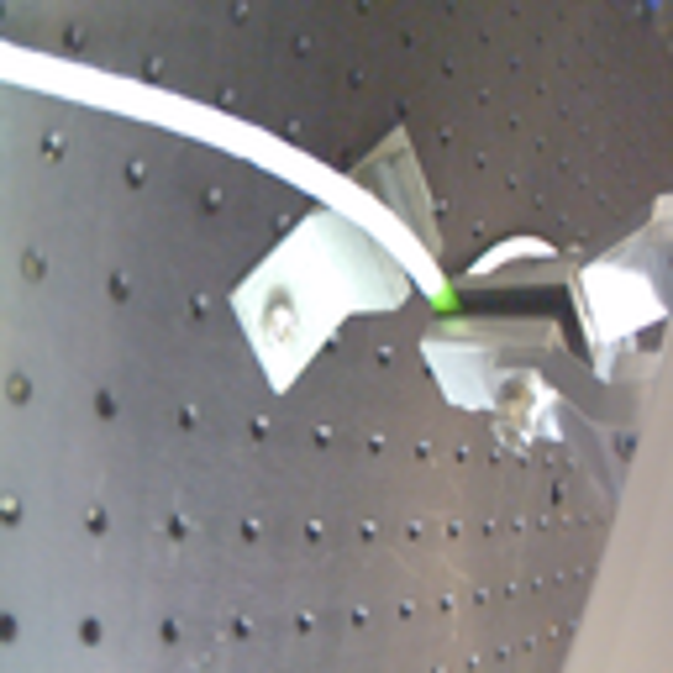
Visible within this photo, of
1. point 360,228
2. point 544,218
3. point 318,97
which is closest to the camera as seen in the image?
point 360,228

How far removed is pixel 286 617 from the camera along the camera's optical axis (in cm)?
18.2

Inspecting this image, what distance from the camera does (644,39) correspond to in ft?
1.29

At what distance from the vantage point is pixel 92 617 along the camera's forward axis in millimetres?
143

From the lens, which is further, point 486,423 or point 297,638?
point 486,423

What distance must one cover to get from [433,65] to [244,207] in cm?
10.8

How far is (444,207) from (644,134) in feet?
0.85

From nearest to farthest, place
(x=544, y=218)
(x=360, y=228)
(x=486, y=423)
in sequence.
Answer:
1. (x=360, y=228)
2. (x=486, y=423)
3. (x=544, y=218)

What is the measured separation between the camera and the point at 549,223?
28.3cm

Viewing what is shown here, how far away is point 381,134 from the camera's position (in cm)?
20.8

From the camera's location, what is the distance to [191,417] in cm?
16.4

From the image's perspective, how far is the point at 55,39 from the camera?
0.446 ft

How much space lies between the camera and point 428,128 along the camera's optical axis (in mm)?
224

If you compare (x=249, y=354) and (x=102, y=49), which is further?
(x=249, y=354)

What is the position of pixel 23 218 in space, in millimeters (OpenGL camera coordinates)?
(-83, 24, -132)

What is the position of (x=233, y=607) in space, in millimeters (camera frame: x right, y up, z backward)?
(-32, -66, -170)

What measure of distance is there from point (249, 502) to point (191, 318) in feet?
0.16

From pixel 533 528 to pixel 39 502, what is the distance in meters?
0.24

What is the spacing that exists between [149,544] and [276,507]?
0.04 meters

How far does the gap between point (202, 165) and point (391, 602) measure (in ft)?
0.47

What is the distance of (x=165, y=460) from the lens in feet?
0.52

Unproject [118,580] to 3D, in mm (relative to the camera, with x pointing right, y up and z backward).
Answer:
(-62, -54, -147)

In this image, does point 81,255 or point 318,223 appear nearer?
point 81,255
